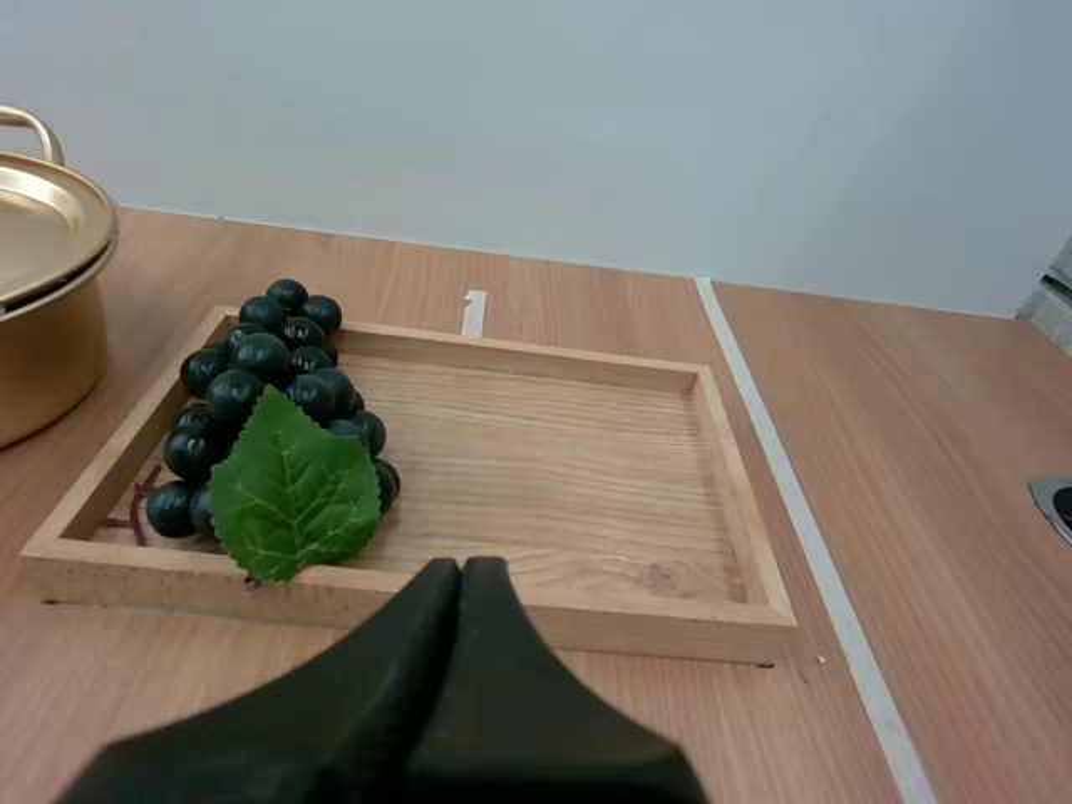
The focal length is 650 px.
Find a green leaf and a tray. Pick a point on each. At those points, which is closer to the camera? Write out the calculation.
Green leaf: pixel (295, 488), depth ≈ 21.2 cm
Tray: pixel (555, 461), depth ≈ 29.7 cm
Compare the depths: 21.2 < 29.7
Answer: green leaf
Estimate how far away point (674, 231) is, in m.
0.464
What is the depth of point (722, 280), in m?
0.488
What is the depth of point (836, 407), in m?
0.379
